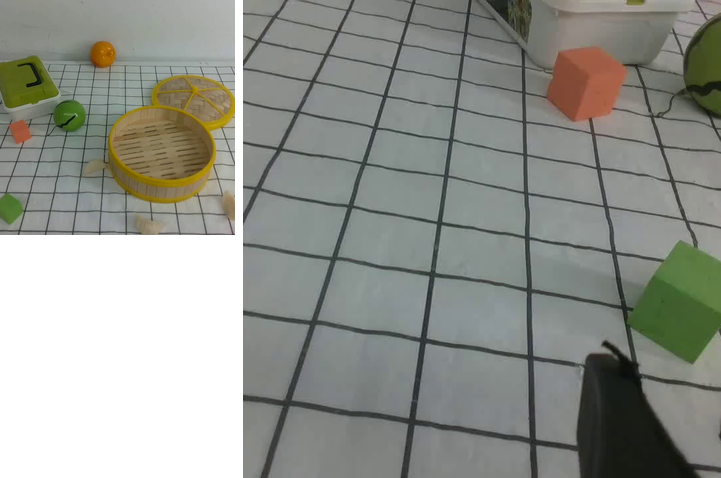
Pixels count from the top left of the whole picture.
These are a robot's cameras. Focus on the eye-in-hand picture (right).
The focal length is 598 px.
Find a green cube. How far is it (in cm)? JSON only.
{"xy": [687, 309], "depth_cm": 26.1}
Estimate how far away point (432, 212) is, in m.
0.319
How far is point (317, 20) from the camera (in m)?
0.456
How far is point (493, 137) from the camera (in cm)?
38.3
